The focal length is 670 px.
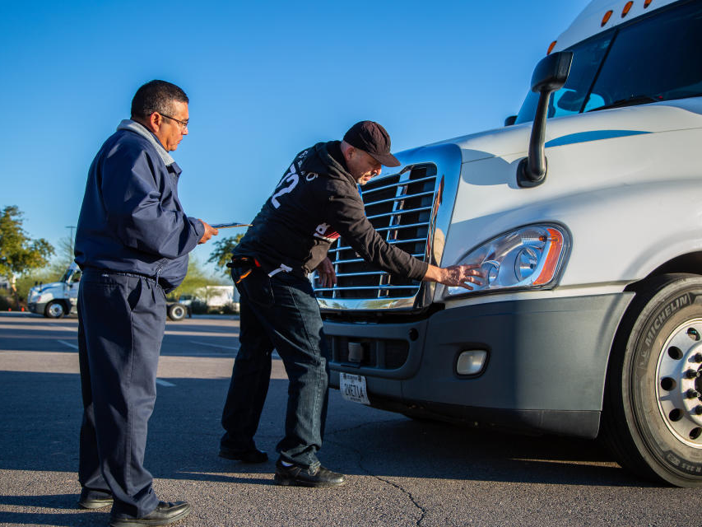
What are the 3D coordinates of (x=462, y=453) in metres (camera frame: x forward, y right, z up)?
(4.14, 0.69, -1.17)

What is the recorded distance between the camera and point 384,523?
281 cm

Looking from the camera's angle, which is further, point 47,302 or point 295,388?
point 47,302

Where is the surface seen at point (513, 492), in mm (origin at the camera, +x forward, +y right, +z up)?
(3278, 793, -1116)

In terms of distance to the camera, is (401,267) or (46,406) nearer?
(401,267)

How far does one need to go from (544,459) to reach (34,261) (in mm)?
45579

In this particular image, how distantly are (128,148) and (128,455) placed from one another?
4.13ft

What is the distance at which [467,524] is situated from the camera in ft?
9.12

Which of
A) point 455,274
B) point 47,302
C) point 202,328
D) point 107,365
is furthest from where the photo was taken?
point 47,302

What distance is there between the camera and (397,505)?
306cm

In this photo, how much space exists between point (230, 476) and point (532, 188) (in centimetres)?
219

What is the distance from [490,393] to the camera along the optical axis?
3128mm

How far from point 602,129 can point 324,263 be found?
175 centimetres

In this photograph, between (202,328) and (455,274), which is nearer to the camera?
(455,274)

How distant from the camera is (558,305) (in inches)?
121

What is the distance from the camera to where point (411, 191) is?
3776mm

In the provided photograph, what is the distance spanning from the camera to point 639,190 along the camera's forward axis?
130 inches

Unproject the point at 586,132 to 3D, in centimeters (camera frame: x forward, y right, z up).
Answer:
(360, 126, 71)

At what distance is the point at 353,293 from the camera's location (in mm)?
3975

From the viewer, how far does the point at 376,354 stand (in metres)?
3.65

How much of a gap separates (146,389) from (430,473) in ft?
5.35

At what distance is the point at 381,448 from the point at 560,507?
149 centimetres

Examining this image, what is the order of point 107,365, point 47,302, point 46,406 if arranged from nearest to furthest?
point 107,365
point 46,406
point 47,302
